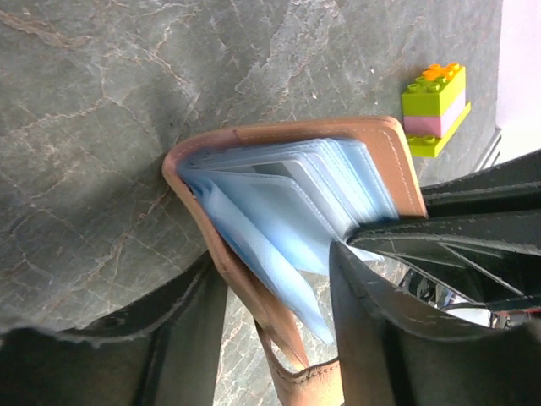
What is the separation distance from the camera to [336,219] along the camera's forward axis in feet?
0.48

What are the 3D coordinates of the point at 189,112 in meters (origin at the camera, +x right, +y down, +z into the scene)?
(-0.033, -0.037, 0.152)

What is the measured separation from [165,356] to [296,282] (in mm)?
83

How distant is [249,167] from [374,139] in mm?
42

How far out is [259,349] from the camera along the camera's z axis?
0.705 feet

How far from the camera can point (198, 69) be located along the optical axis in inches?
5.97

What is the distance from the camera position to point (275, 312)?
0.13m

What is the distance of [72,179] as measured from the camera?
0.404 feet

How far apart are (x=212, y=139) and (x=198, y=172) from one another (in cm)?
1.4

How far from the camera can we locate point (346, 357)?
0.320ft

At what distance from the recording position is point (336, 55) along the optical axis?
22.2cm

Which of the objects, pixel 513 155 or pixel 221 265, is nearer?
pixel 221 265

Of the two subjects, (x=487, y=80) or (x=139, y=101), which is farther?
(x=487, y=80)

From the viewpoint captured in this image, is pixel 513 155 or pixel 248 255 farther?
pixel 513 155

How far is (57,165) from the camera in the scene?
0.12 metres

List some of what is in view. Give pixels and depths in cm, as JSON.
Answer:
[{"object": "pale blue sleeves", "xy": [291, 194], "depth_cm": 13.2}]

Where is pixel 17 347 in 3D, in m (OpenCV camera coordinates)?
(-0.025, 0.014, 0.036)

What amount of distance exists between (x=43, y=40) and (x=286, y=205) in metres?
0.09
